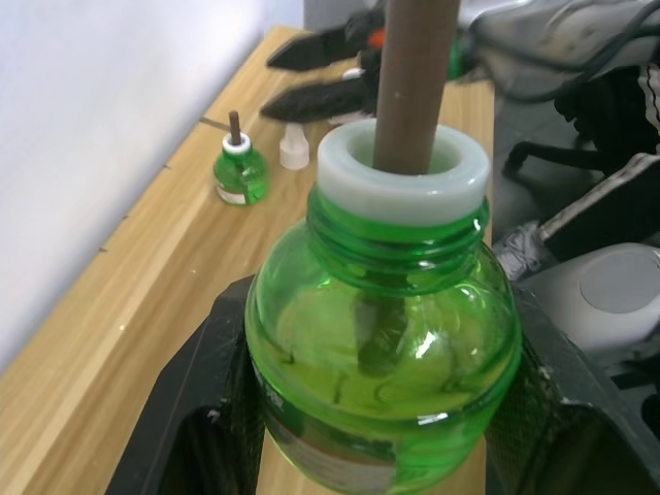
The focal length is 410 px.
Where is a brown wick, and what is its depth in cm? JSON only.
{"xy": [234, 123], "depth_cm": 30.6}
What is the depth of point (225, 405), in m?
0.058
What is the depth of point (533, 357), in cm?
6.4
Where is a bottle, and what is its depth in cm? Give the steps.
Position in the image: (239, 170)
Edge pixels: (218, 158), (262, 158)
Apparent span = 262 - 218 = 44 px
Real span ≈ 3.5 cm
Depth = focal length × real span / apparent span = 410 × 3.5 / 44 = 32.6 cm
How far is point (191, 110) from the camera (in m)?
0.411
